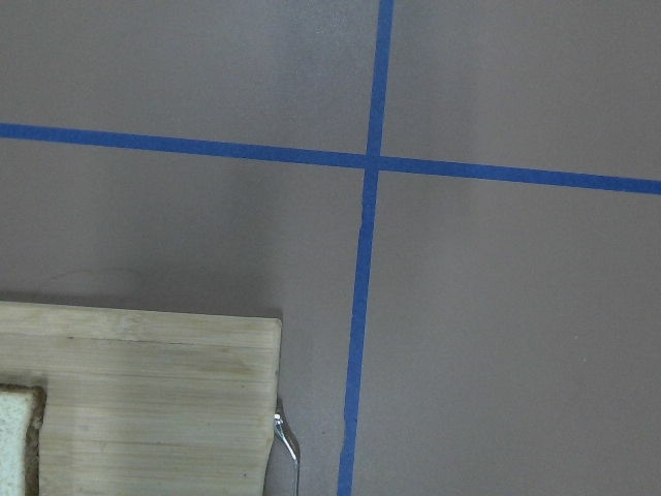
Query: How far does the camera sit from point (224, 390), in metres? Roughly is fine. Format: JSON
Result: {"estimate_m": 0.32}
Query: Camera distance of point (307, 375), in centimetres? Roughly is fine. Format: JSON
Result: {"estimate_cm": 34}
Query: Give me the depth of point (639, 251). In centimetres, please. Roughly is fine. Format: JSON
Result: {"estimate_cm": 35}
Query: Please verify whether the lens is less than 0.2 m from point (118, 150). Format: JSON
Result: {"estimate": false}
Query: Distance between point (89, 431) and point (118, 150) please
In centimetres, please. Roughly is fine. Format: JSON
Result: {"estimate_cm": 19}
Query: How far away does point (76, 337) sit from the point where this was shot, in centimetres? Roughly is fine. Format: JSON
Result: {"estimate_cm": 32}
